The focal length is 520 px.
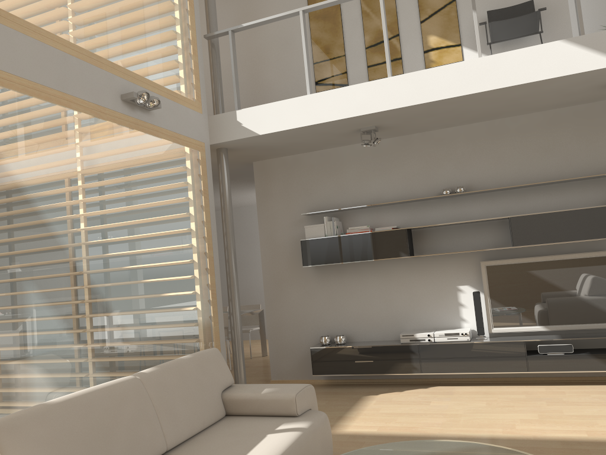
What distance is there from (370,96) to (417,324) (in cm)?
249

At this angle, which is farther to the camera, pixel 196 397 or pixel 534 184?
pixel 534 184

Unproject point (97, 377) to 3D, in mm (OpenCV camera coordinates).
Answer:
(-1429, 1038, 3646)

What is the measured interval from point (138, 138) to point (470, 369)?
380cm

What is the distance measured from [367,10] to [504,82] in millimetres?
2246

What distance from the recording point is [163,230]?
4540mm

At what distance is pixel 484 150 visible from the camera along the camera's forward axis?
553 cm

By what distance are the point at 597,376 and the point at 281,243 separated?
3.56 meters

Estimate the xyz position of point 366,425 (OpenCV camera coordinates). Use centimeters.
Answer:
(52, 164, 434)

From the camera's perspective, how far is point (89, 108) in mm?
3871

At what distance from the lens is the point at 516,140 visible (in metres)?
5.41

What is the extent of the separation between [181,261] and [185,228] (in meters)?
0.31

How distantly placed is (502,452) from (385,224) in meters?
3.53

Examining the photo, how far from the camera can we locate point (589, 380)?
5082 mm

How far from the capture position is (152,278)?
14.2 ft

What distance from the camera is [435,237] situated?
18.6 ft

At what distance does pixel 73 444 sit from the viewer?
90.2 inches

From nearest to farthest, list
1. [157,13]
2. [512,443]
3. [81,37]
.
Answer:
1. [512,443]
2. [81,37]
3. [157,13]

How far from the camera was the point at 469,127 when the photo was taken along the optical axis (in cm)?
559

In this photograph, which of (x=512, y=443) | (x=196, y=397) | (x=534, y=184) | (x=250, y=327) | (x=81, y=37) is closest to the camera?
(x=196, y=397)

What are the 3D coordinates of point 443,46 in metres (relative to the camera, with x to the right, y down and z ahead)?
(1.53, -1.97, 5.71)

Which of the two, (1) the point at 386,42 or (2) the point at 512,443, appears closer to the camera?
(2) the point at 512,443

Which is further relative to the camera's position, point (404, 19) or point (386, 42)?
point (404, 19)
